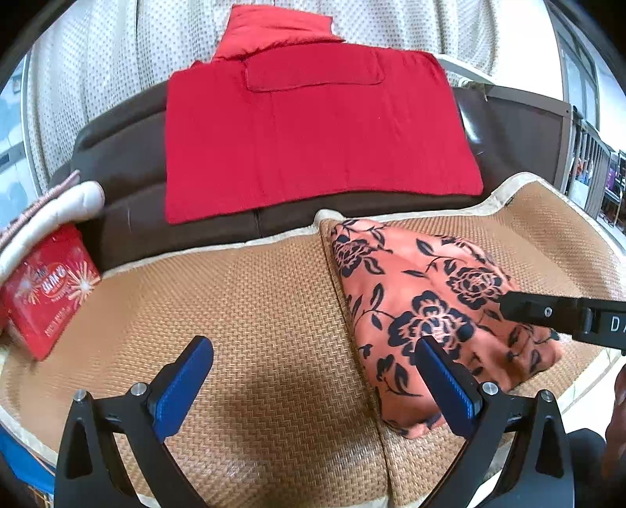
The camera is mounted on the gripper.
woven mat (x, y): (x=254, y=312)
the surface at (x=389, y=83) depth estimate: 0.52 metres
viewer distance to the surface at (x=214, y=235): 0.54 metres
